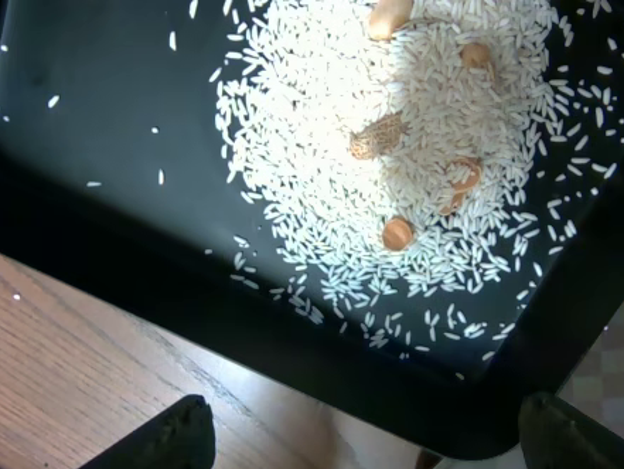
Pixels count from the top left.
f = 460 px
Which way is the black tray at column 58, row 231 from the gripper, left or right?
left
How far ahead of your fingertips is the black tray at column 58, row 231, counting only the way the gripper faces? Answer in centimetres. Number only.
10.6
